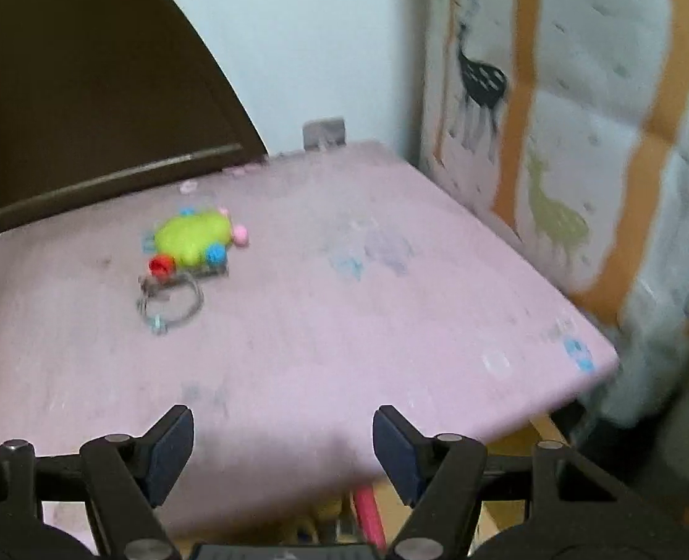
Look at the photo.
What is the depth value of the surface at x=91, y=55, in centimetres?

~35 cm

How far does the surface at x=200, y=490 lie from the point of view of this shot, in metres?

~0.21 m

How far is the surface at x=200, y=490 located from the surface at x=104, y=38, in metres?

~0.40 m

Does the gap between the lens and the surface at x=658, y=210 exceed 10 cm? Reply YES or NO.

YES

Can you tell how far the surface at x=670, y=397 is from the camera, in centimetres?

~35 cm

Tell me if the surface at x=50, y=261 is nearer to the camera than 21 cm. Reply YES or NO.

NO

